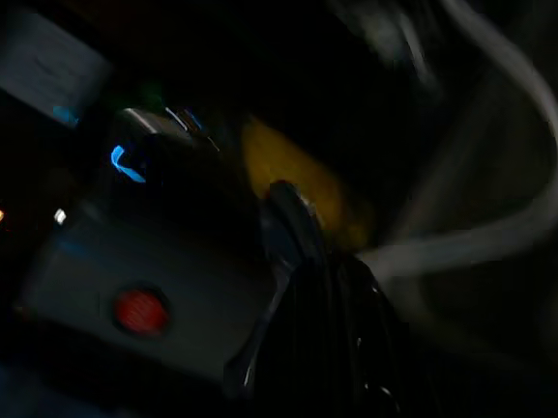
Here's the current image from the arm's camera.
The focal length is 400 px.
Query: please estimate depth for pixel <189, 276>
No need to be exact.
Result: 13 inches.
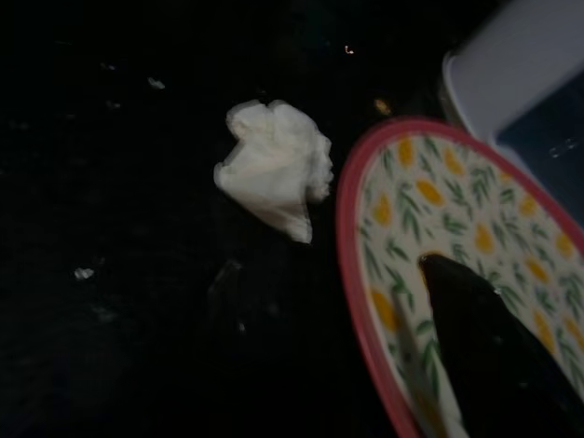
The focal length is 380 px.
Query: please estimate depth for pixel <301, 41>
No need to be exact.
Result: 10 inches.
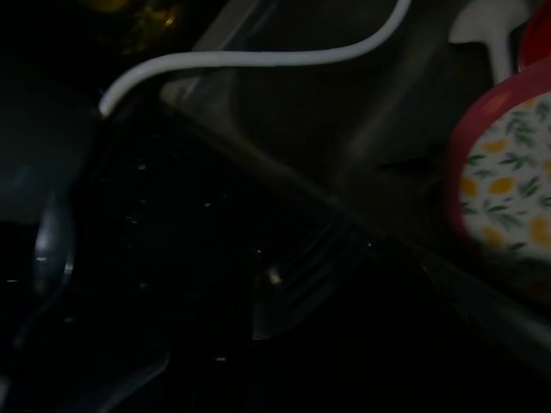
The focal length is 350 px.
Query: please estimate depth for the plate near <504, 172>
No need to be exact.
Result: 11 inches.
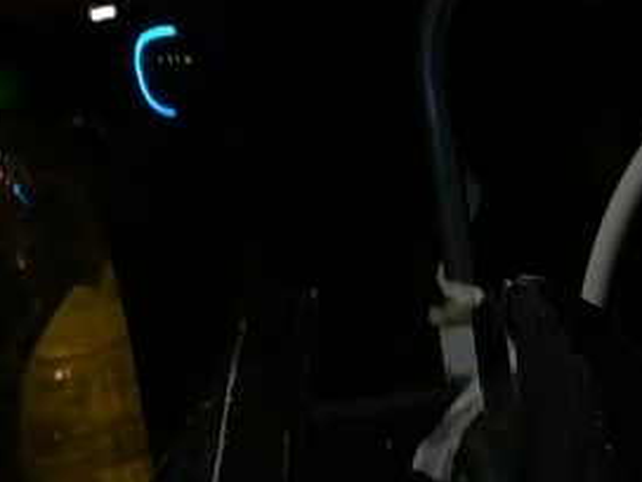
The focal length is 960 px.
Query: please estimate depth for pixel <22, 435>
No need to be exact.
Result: 18 inches.
